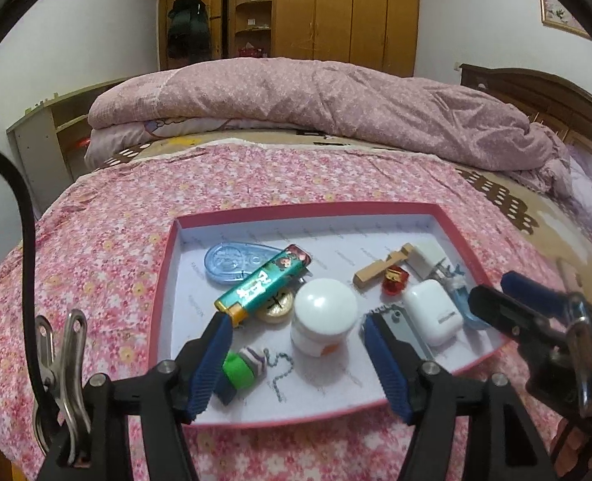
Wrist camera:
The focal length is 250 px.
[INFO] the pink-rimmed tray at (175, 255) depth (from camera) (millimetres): 207
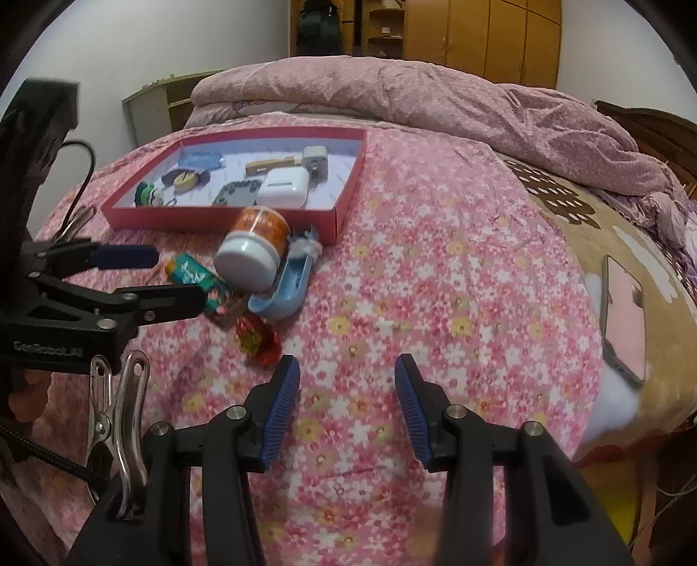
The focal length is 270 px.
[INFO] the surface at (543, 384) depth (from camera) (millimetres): 123
